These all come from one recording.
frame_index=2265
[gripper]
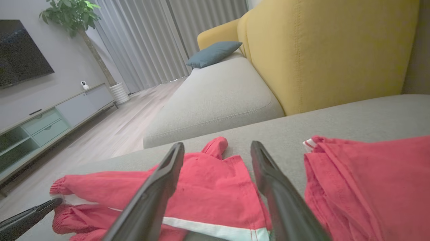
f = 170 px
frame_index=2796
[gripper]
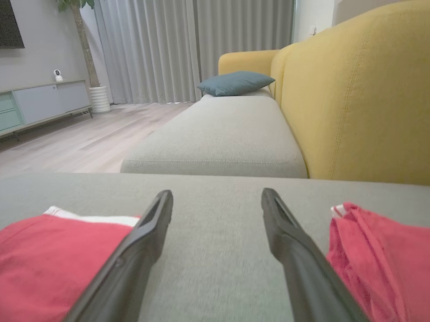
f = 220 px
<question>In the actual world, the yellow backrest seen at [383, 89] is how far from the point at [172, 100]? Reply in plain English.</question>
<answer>Going straight from the yellow backrest seen at [383, 89] to the point at [172, 100] covers 373.1 centimeters.</answer>
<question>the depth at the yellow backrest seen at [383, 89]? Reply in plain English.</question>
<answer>From the lens, the yellow backrest seen at [383, 89] is about 42.2 centimeters away.</answer>
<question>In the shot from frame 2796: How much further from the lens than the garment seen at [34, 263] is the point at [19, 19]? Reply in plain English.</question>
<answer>The distance from the camera to the point at [19, 19] exceeds that to the garment seen at [34, 263] by 213.7 centimeters.</answer>
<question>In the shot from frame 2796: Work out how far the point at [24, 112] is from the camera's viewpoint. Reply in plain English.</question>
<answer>The picture puts the point at [24, 112] at a depth of 209.5 centimeters.</answer>
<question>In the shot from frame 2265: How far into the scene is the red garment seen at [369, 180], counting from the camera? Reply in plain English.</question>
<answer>The distance from the camera to the red garment seen at [369, 180] is 15.6 centimeters.</answer>
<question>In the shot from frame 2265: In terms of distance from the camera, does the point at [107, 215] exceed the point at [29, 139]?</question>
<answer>No</answer>
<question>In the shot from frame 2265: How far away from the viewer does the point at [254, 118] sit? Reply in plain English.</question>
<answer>The camera is separated from the point at [254, 118] by 55.8 centimeters.</answer>
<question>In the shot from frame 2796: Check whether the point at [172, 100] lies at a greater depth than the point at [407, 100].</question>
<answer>Yes</answer>
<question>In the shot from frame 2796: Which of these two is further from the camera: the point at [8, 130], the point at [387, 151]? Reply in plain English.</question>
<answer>Depth comparison of the point at [8, 130] and the point at [387, 151]: the farther is the point at [8, 130].</answer>
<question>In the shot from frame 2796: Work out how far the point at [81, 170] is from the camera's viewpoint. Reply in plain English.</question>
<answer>The z-distance from the camera to the point at [81, 170] is 142.4 centimeters.</answer>
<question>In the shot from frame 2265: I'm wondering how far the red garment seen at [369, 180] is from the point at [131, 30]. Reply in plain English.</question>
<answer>The direct distance between the point at [131, 30] and the red garment seen at [369, 180] works out to 421.9 centimeters.</answer>
